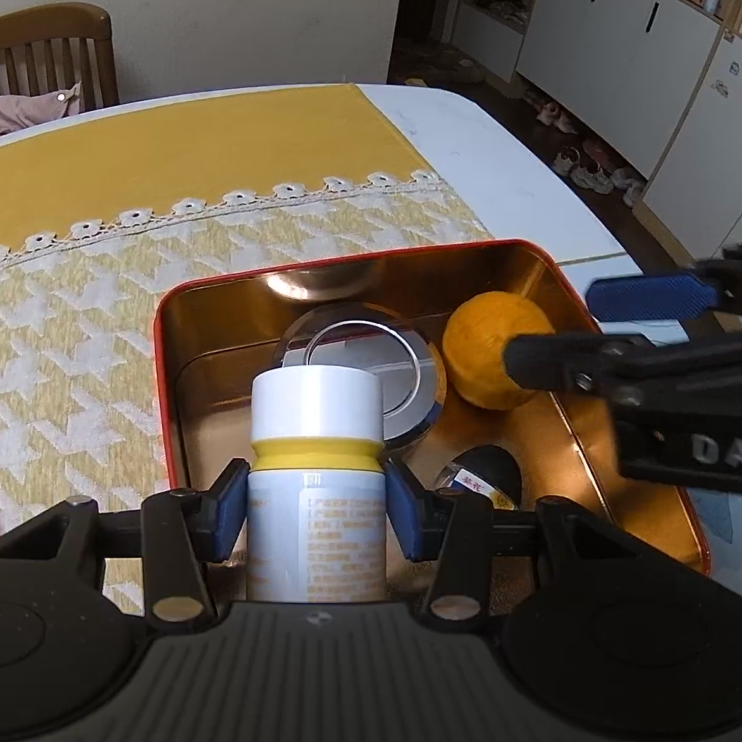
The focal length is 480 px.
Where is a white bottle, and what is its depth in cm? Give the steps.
Location: (316, 481)
Endpoints: (248, 483), (384, 483)
Span in pixels = 384 - 248 = 136 px
True span: about 3.9 cm
Distance = focal length * true span / span in pixels = 480 * 3.9 / 136 = 13.8 cm
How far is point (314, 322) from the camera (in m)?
0.213
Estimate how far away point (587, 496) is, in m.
0.198
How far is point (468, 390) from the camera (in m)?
0.203
